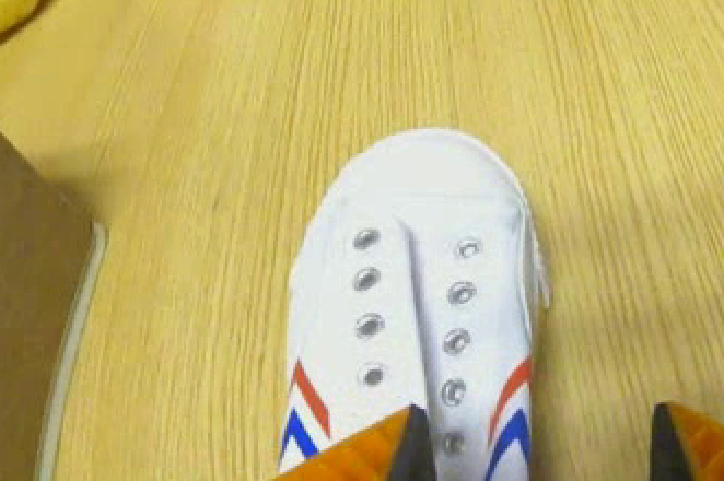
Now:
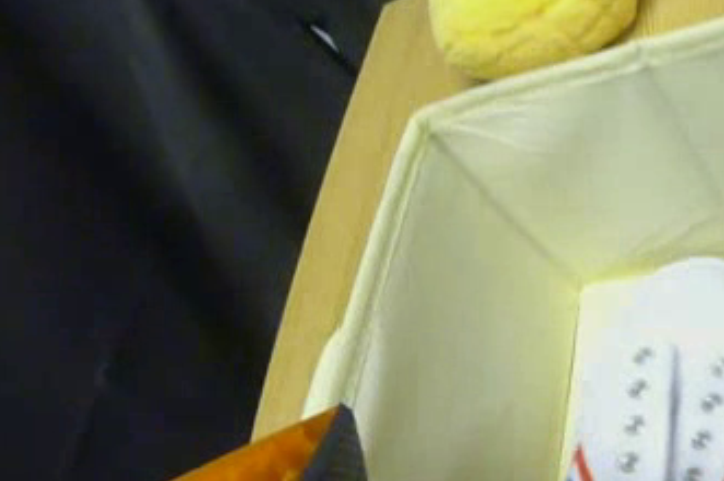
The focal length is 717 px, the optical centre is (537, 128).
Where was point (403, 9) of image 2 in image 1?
out of view
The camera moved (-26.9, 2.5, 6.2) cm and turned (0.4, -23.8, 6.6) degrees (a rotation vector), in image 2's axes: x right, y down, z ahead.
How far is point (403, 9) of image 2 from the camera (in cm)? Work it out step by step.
Same point in image 1: out of view, so can't triangulate
Estimated depth: about 76.8 cm
